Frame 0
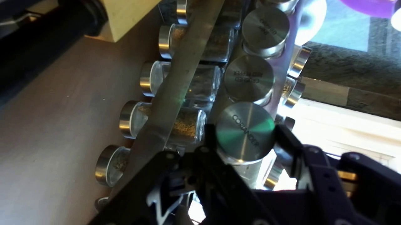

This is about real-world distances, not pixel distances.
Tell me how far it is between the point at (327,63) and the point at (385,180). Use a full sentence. The distance of the point at (327,63) from the point at (385,180) is about 39.3 centimetres.
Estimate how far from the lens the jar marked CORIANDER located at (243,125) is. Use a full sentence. Seen from the camera, the jar marked CORIANDER located at (243,125) lies at a depth of 15.2 centimetres.
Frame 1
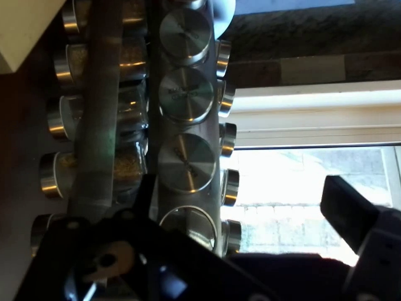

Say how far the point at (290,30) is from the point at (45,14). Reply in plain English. Straight-line distance, the point at (290,30) to the point at (45,14): 36.6 centimetres.
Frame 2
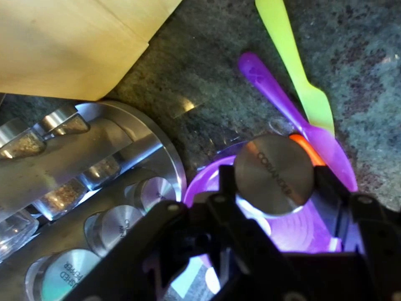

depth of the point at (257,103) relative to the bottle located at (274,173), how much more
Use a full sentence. The distance from the camera to the point at (257,103) minus the distance to the bottle located at (274,173) comes out to 15.1 centimetres.
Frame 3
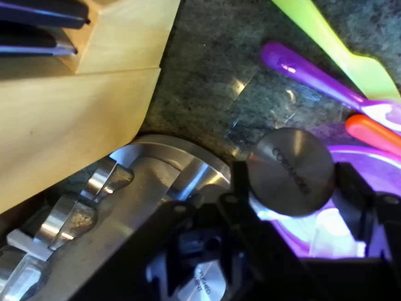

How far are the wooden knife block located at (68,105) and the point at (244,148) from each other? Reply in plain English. Straight-line distance, the wooden knife block located at (68,105) to the point at (244,148): 18.2 centimetres.
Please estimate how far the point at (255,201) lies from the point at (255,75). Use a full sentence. As the crow flies, the point at (255,201) to the point at (255,75) is 16.3 centimetres.
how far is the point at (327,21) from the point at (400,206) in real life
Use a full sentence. Measured in 3D, the distance from the point at (400,206) to the point at (327,21) is 16.8 centimetres.
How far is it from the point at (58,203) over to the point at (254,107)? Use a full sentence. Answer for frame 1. Measured in 3D, the distance from the point at (58,203) to the point at (254,107) is 32.7 centimetres.
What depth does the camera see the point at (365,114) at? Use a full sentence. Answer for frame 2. The point at (365,114) lies at roughly 26.9 centimetres from the camera.
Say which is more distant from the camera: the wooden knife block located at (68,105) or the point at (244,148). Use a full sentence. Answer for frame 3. Between the wooden knife block located at (68,105) and the point at (244,148), the greater distance from the camera belongs to the point at (244,148).
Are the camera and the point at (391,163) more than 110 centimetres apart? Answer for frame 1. no
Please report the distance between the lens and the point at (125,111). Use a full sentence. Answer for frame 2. The point at (125,111) is at a depth of 33.9 centimetres.
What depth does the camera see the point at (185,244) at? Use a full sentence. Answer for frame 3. The image puts the point at (185,244) at a depth of 11.5 centimetres.
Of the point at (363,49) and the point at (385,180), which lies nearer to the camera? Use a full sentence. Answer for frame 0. Between the point at (363,49) and the point at (385,180), the lens is nearest to the point at (385,180).
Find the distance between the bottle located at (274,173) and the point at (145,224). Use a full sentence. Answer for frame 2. In the real scene, the bottle located at (274,173) and the point at (145,224) are separated by 7.4 centimetres, point to point.
